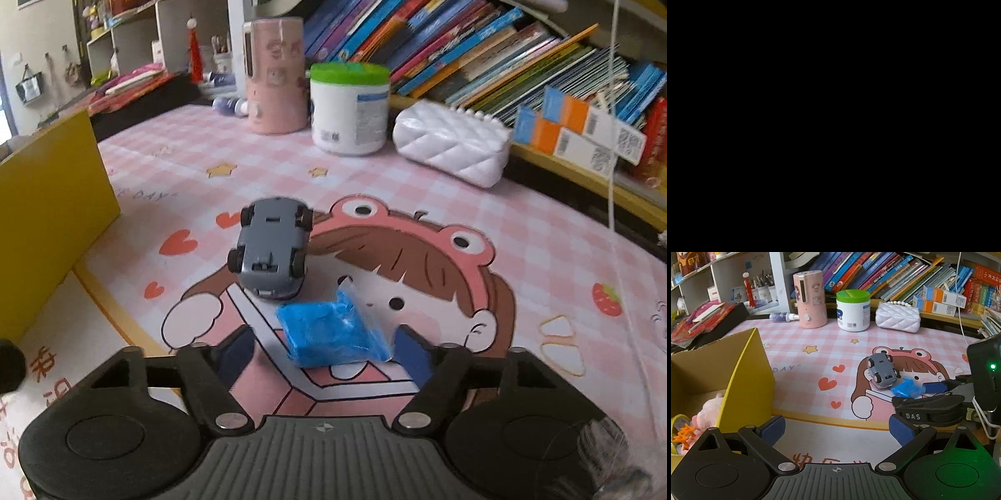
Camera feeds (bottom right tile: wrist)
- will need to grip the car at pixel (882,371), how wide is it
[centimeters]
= 4.2
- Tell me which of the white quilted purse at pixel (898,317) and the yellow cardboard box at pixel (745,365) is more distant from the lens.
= white quilted purse
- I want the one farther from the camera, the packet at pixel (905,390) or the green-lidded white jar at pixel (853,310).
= green-lidded white jar
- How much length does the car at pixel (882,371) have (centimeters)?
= 6.4
